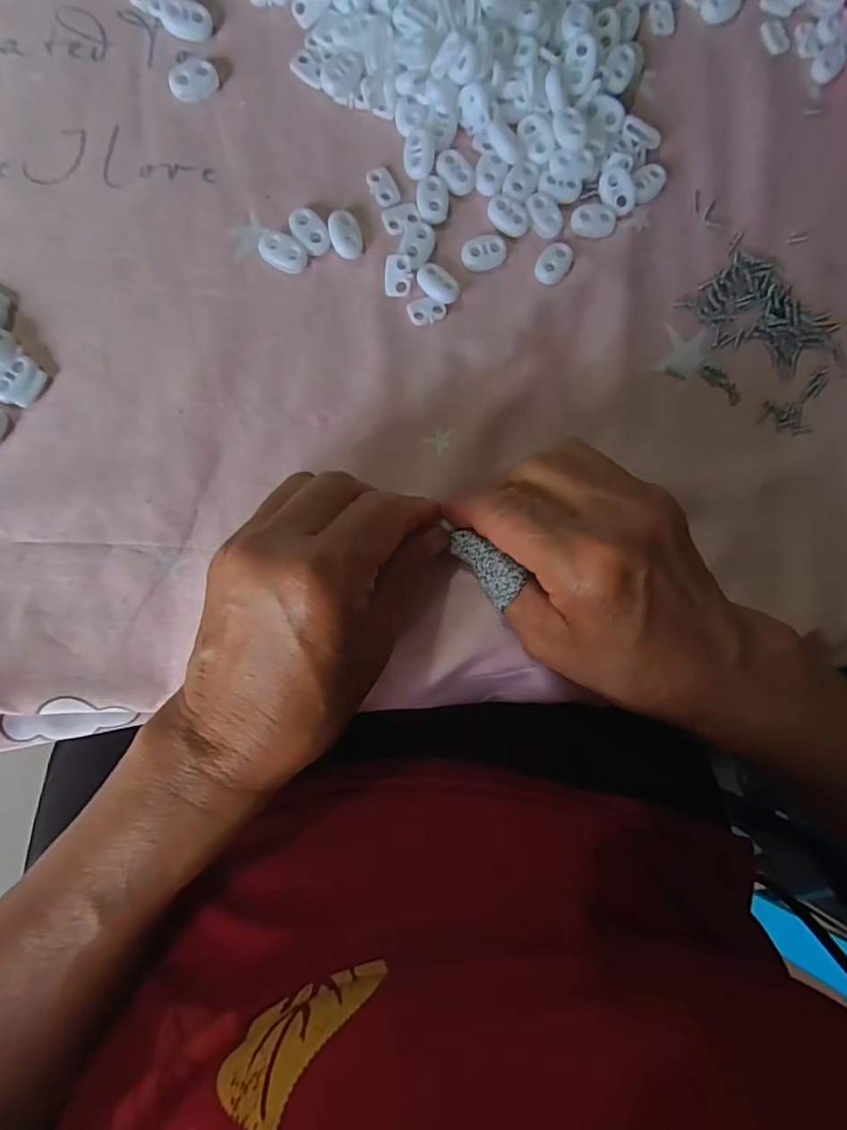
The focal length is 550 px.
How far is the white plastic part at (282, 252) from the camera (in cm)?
25.6
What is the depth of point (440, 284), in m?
0.262
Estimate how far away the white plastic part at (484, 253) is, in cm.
26.8
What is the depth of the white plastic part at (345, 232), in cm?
25.9
